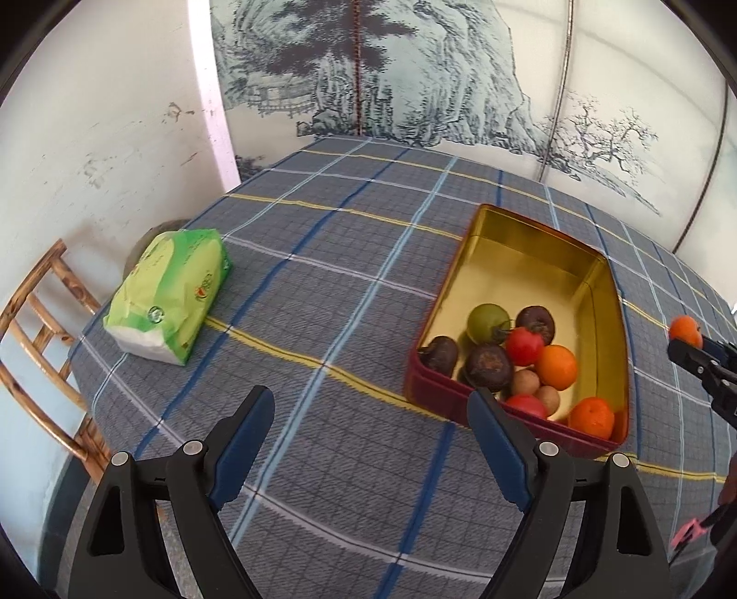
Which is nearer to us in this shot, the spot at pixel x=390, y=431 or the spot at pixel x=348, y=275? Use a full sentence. Of the spot at pixel x=390, y=431 and the spot at pixel x=348, y=275, the shallower in depth is the spot at pixel x=390, y=431.
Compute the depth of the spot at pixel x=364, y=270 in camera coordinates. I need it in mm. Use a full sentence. The distance between the lens and the spot at pixel x=364, y=270 is 289 millimetres.
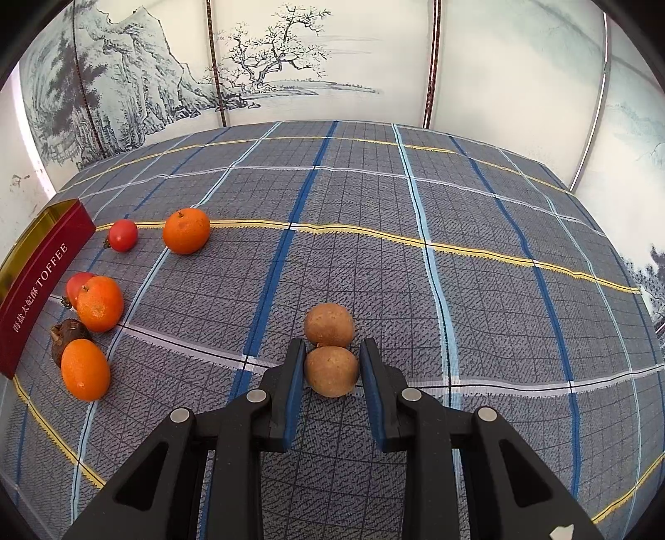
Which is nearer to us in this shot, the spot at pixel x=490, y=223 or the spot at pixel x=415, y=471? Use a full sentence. Of the spot at pixel x=490, y=223 and the spot at pixel x=415, y=471, the shallower in depth is the spot at pixel x=415, y=471.
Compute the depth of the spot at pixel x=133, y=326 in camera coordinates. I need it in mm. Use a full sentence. The distance between the lens and the spot at pixel x=133, y=326 is 136 millimetres.
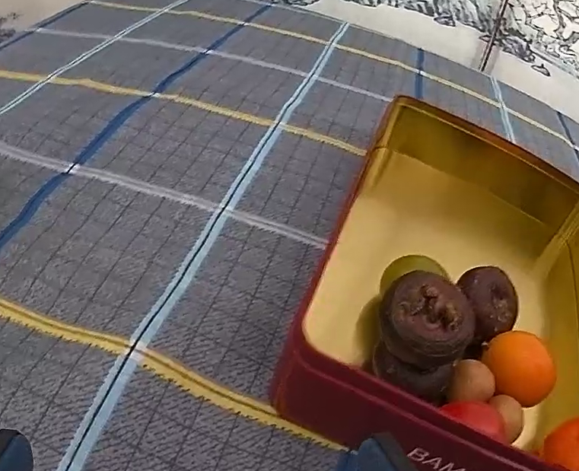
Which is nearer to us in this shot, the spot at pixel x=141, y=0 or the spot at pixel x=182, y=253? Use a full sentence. Of the spot at pixel x=141, y=0 and the spot at pixel x=182, y=253, the shallower in depth is the spot at pixel x=182, y=253.
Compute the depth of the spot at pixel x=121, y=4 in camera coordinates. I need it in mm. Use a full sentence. The distance between the lens and the spot at pixel x=121, y=4 is 523 millimetres.
